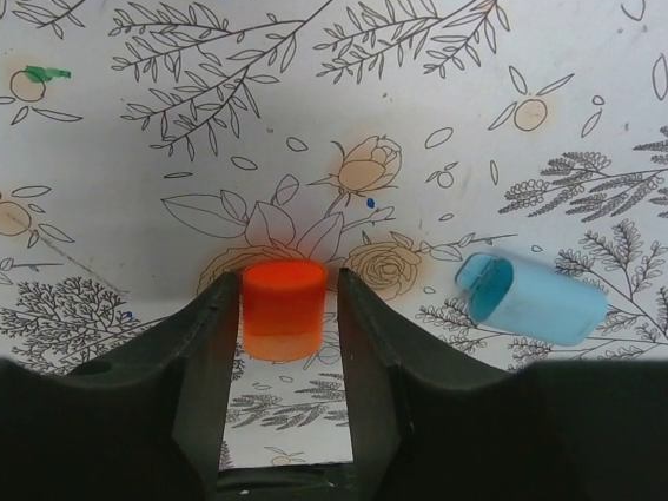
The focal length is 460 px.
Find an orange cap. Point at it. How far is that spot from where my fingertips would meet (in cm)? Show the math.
Where the fingertips would meet: at (288, 283), depth ≈ 14.9 cm
Orange cap: at (283, 291), depth ≈ 14.0 cm
Forward = object depth - fingertip depth = 14.0 - 14.9 = -0.9 cm
Right of the fingertips ≈ -0.1 cm
Down from the fingertips ≈ 0.2 cm
Total distance = sqrt(forward^2 + right^2 + down^2) = sqrt((-0.9)^2 + (-0.1)^2 + 0.2^2) = 0.9 cm
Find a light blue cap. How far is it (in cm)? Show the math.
Position in the image: (521, 297)
Edge pixels: (520, 334), (539, 264)
Size in the image = sqrt((539 - 520)^2 + (334 - 264)^2) = 73 px
True size ≈ 2.3 cm
Depth = focal length * true size / size in the image = 460 * 2.3 / 73 = 14.5 cm
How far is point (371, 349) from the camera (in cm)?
8.5
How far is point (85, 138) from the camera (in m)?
0.12
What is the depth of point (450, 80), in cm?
12.0
